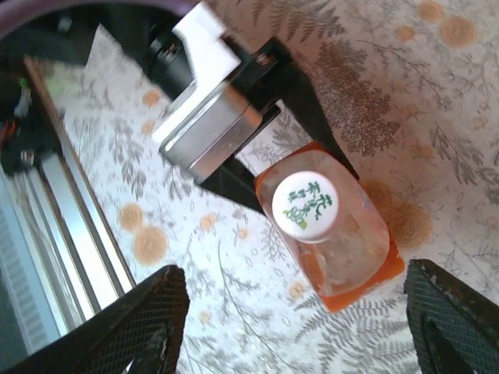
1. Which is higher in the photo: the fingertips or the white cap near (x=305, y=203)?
The white cap near (x=305, y=203)
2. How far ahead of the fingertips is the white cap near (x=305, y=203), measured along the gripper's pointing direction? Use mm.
50 mm
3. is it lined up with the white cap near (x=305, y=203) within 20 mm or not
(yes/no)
Yes
